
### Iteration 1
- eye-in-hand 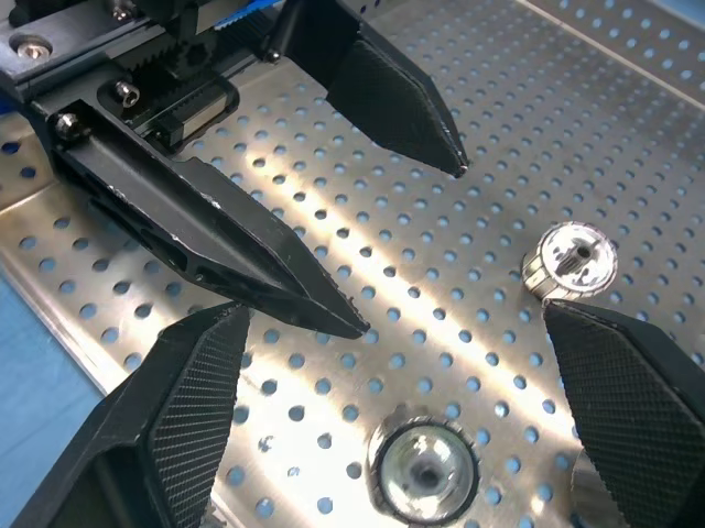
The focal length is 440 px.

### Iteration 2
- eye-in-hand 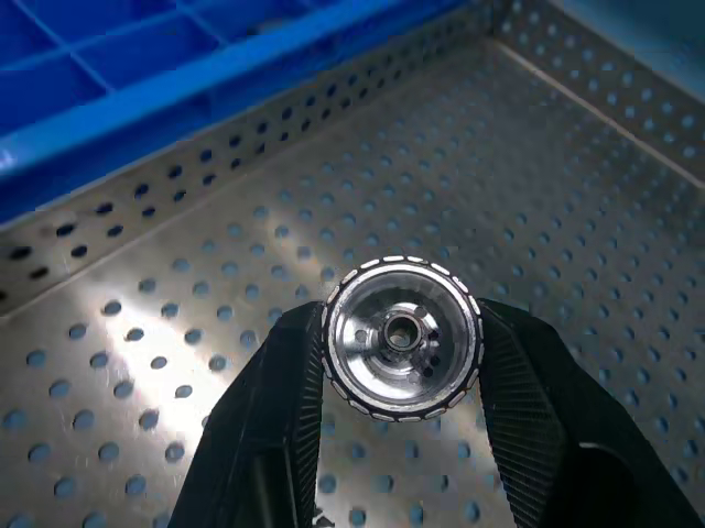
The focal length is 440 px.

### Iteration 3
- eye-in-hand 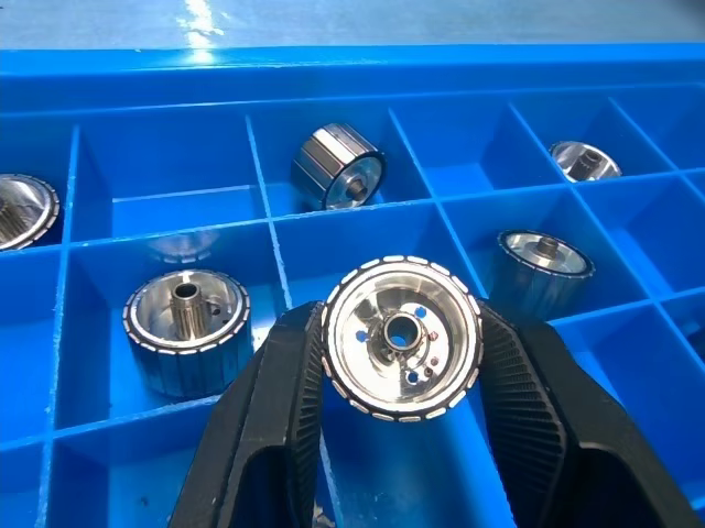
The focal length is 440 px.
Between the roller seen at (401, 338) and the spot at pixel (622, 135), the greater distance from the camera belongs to the spot at pixel (622, 135).
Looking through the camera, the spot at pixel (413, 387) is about 3.6 in away.
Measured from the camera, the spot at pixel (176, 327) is 4.7 in away.
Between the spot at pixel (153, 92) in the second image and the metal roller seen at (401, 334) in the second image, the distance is 5.2 in.
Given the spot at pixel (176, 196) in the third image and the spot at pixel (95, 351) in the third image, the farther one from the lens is the spot at pixel (176, 196) in the third image.
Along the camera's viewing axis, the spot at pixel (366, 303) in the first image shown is 8.1 in out.
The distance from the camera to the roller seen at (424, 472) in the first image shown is 6.8 in.
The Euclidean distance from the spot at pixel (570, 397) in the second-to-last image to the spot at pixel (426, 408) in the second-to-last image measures 1.3 in.
